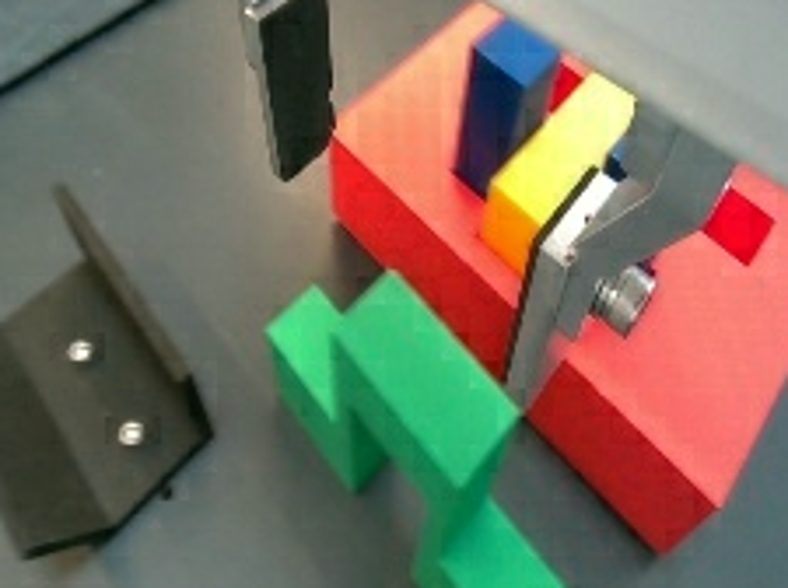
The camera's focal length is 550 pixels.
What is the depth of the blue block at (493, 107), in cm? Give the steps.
Real size ≈ 3.4 cm
Opposite edges: (468, 101), (539, 119)
Apparent size = √((539 - 468)² + (119 - 101)²) = 73 px
Distance from the camera = focal length · real size / apparent size = 550 · 3.4 / 73 = 25.6 cm
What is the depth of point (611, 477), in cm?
25.4
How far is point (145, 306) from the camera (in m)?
0.252
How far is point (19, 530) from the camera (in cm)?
22.3
